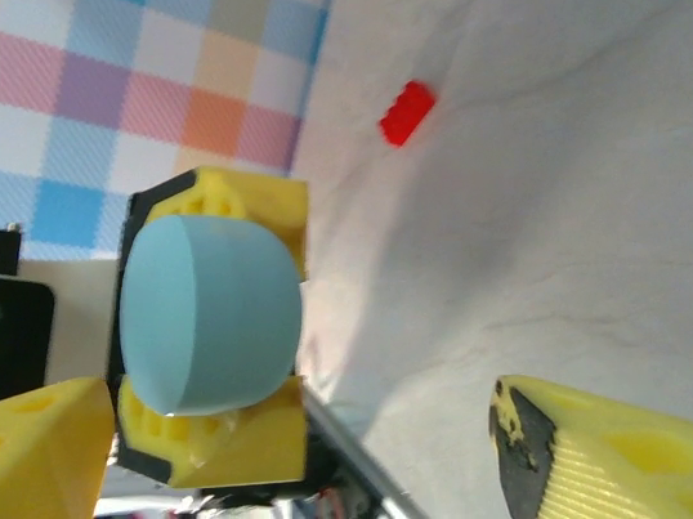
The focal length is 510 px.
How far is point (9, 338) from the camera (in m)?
0.152
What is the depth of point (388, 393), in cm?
48.8
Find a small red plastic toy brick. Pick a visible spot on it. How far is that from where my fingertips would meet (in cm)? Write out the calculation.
Where the fingertips would meet: at (299, 402), depth ~ 9.3 cm
Small red plastic toy brick: at (416, 101), depth ~ 49.9 cm
Ahead = object depth - fingertip depth = 49.9 - 9.3 = 40.6 cm
Right of the fingertips ~ 12.2 cm
Down from the fingertips ~ -14.4 cm
Straight-line distance = sqrt(ahead**2 + right**2 + down**2) = sqrt(40.6**2 + 12.2**2 + (-14.4)**2) = 44.8 cm
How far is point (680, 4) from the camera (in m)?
0.311
